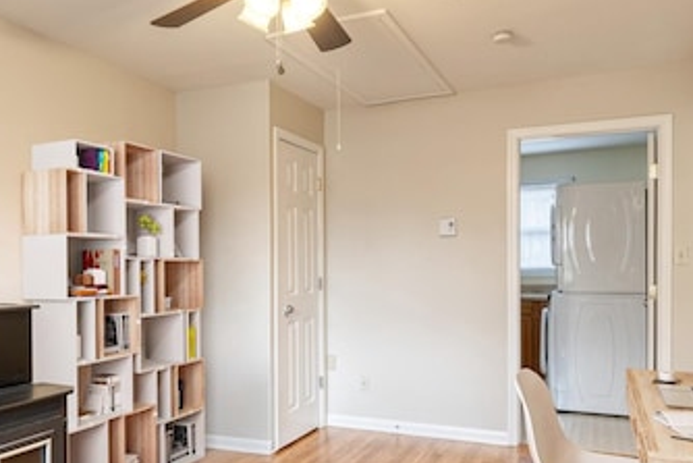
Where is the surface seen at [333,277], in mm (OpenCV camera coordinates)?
(-121, 367, 4754)

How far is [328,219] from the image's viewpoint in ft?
15.7

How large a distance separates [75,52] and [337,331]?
8.73ft

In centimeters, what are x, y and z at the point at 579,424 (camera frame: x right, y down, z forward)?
(181, 152, 482)

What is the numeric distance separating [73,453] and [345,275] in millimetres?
2355

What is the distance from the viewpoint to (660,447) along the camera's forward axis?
169 centimetres

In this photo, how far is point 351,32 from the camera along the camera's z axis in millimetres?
3270

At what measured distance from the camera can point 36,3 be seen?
2789 mm

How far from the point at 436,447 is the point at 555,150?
345cm

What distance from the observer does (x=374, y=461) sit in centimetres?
383

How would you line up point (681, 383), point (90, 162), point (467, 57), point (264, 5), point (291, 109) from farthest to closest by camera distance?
point (291, 109)
point (467, 57)
point (90, 162)
point (681, 383)
point (264, 5)

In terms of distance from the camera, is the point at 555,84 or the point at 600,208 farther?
the point at 600,208

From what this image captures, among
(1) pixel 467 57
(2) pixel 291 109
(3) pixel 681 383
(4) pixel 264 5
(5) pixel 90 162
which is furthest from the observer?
(2) pixel 291 109

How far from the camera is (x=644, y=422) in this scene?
204 cm

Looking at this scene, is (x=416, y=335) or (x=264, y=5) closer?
(x=264, y=5)

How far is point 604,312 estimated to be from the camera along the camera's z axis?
5056 millimetres

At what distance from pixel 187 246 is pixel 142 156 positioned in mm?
648

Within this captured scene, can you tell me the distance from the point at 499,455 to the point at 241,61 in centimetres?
298

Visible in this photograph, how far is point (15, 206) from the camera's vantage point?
117 inches

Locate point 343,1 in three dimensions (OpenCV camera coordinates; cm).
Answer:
(-3, -106, 289)

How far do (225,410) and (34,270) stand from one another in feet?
5.51

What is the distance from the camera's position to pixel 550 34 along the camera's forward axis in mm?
3393
